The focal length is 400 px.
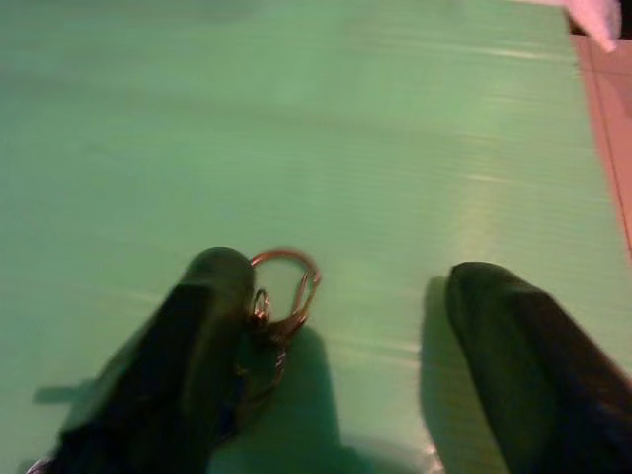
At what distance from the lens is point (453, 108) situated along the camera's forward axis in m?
0.151

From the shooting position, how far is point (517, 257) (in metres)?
0.115

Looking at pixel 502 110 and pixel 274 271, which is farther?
pixel 502 110

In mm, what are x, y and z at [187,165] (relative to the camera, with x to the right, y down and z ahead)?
(-48, -26, 137)

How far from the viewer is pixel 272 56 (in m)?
0.171

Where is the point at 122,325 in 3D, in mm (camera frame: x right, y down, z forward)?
(-54, 22, 105)

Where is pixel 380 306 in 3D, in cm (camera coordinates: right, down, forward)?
(1.5, 1.7, 10.6)

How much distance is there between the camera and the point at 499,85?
0.521ft

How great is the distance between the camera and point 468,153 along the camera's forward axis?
0.453ft

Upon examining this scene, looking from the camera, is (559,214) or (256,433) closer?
(256,433)

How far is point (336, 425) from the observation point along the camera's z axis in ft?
0.303

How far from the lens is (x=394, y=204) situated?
0.126 metres

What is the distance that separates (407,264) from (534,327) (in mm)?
48

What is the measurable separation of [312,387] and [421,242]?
0.051m

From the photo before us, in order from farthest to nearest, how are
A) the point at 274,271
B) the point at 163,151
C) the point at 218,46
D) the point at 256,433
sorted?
the point at 218,46 > the point at 163,151 > the point at 274,271 > the point at 256,433

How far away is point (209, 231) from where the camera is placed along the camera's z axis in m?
0.121

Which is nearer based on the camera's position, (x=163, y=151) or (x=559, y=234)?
(x=559, y=234)

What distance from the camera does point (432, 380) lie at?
0.097 meters

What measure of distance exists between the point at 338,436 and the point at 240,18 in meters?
0.187

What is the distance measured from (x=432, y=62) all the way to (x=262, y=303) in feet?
0.414

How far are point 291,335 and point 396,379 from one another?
0.092 feet

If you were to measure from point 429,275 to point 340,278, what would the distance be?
0.025m

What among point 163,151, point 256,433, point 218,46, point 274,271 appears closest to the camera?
point 256,433
